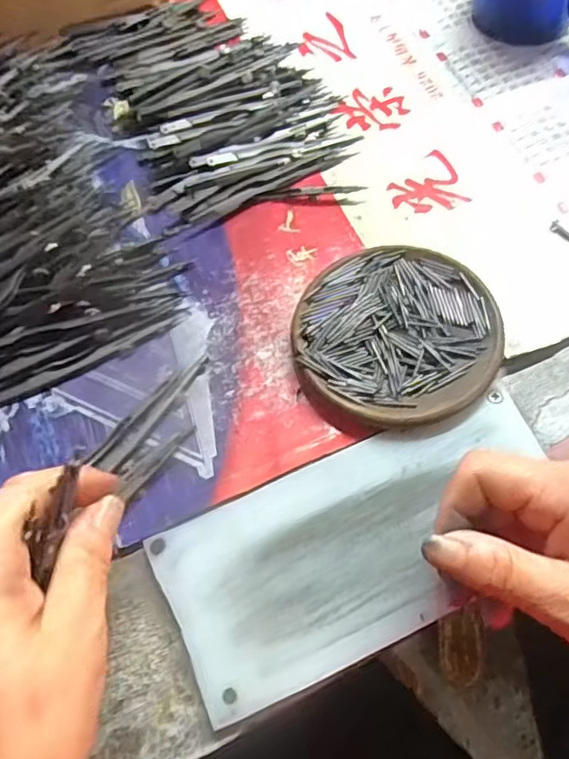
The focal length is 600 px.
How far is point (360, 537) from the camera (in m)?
0.29
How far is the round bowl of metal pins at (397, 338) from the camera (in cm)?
34.0
